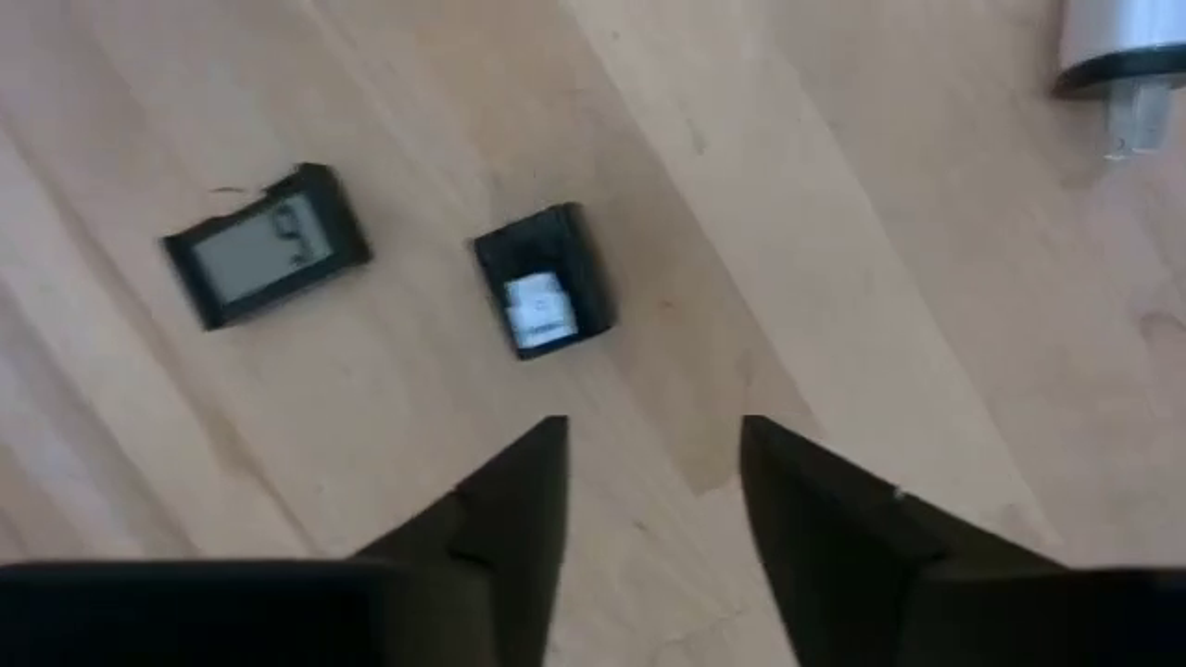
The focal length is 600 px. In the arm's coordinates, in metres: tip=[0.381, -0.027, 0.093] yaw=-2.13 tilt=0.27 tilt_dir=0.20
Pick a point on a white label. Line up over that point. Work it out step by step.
White label: at (538, 288)
Going straight down, the gripper lands at: (679, 349)
Error right in the image: about -0.037 m
Error up in the image: about 0.023 m
Image right, in the arm's axes = (cos(yaw), sin(yaw)) = (cos(-2.13), sin(-2.13)) = (-0.531, -0.848)
Image up, in the arm's axes = (-sin(yaw), cos(yaw)) = (0.848, -0.531)
Move = error right * image right + error up * image up = -0.037 * (-0.531, -0.848) + 0.023 * (0.848, -0.531) = (0.039, 0.019) m
New position = tip + move = (0.381, -0.027) + (0.039, 0.019) = (0.420, -0.008) m
Length of the move = sqrt(0.039^2 + 0.019^2) = 0.043 m
Lined up to begin with (within 0.02 m)? 0.043 >= 0.02, so no
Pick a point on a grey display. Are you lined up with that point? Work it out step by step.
Grey display: at (260, 251)
Going straight down, the gripper lands at: (679, 349)
Error right in the image: about -0.137 m
Error up in the image: about 0.032 m
Image right, in the arm's axes = (cos(yaw), sin(yaw)) = (cos(-2.13), sin(-2.13)) = (-0.531, -0.848)
Image up, in the arm's axes = (-sin(yaw), cos(yaw)) = (0.848, -0.531)
Move = error right * image right + error up * image up = -0.137 * (-0.531, -0.848) + 0.032 * (0.848, -0.531) = (0.100, 0.099) m
New position = tip + move = (0.381, -0.027) + (0.100, 0.099) = (0.481, 0.072) m
Length of the move = sqrt(0.100^2 + 0.099^2) = 0.141 m
Lined up (within 0.02 m)? 0.141 >= 0.02, so no
